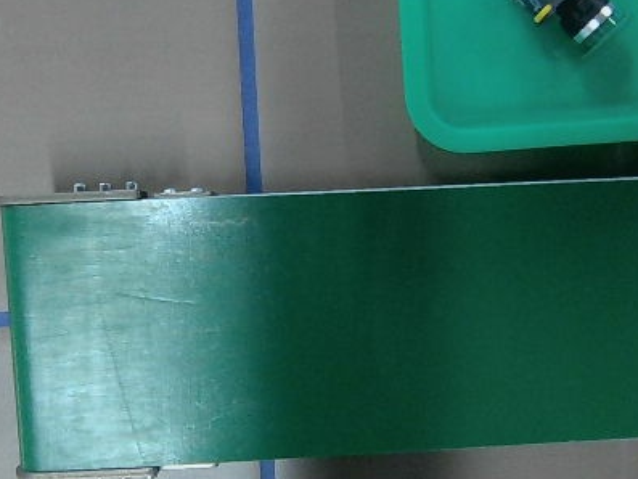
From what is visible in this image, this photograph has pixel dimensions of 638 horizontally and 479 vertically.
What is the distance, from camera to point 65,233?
1.337 feet

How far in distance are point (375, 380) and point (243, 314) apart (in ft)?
0.27

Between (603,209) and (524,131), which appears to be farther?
(524,131)

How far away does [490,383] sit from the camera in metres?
0.42

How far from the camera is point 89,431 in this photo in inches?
16.25

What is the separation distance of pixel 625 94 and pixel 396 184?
0.524ft

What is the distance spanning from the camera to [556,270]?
0.42 m

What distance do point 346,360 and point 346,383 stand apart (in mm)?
13

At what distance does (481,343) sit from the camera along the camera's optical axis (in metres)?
0.42

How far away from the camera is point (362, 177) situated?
1.597 ft

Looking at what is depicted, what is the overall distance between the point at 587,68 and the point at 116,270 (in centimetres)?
32.3

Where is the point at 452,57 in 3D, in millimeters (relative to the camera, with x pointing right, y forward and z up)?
(86, 485, 117)

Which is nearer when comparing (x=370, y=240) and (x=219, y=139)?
(x=370, y=240)

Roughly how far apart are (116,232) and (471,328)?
8.07 inches

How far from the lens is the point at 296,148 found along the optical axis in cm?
48.5

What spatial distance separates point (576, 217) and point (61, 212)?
285 millimetres

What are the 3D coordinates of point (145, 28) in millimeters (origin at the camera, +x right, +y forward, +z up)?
(-111, 480, 135)

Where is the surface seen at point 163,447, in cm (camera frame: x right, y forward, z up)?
(-8.8, 41.4, -11.8)

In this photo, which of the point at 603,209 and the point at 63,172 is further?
the point at 63,172

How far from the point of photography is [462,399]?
41.9 cm

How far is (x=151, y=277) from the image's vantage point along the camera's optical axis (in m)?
0.41
